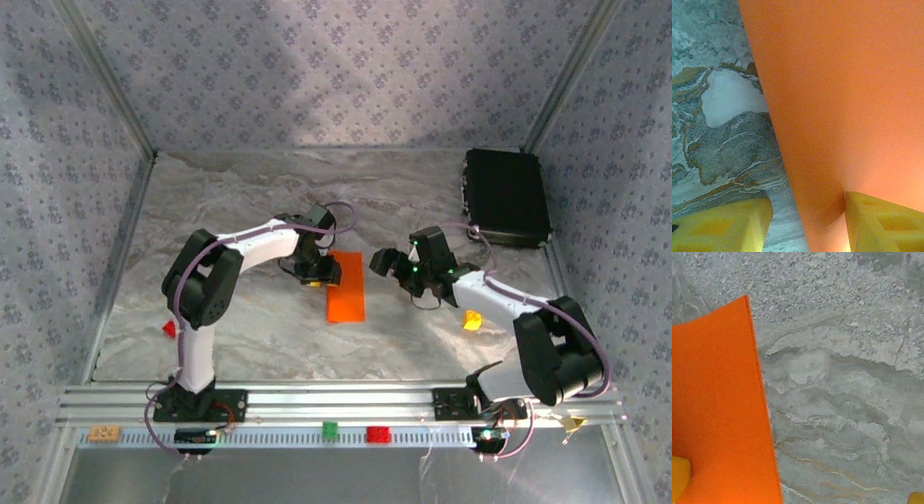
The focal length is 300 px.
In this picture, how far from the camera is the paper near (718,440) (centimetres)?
It's 19.2cm away.
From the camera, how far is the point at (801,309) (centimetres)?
That's 15.2cm.
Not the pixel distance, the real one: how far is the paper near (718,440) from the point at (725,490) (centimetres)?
My estimate is 3.3cm.
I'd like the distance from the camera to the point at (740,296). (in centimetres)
Somewhere near 17.6cm.
